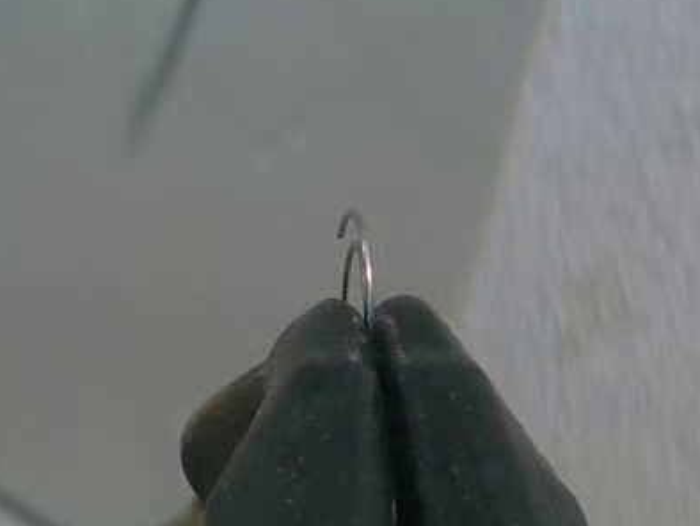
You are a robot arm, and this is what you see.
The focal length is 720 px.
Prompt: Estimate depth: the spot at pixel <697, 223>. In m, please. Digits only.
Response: 0.11

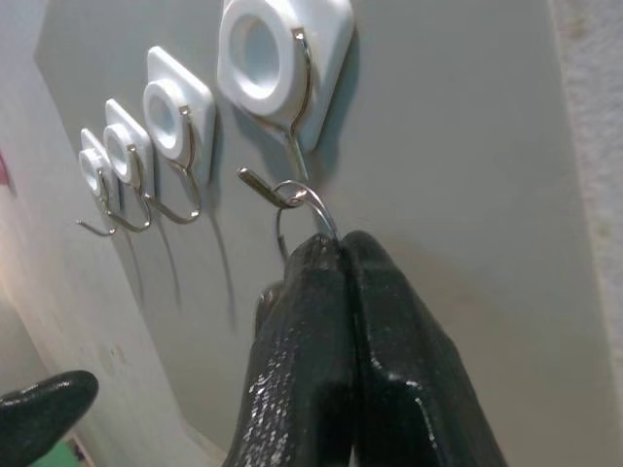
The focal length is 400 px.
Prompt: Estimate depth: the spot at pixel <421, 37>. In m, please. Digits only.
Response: 0.09

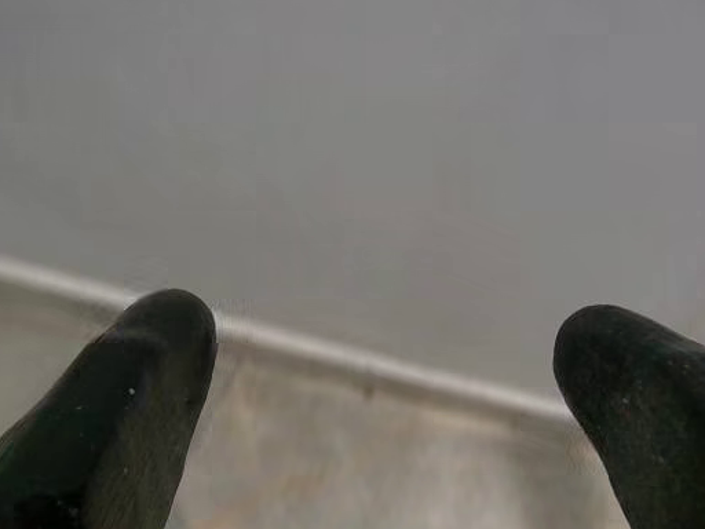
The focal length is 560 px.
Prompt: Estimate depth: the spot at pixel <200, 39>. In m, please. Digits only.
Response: 0.31

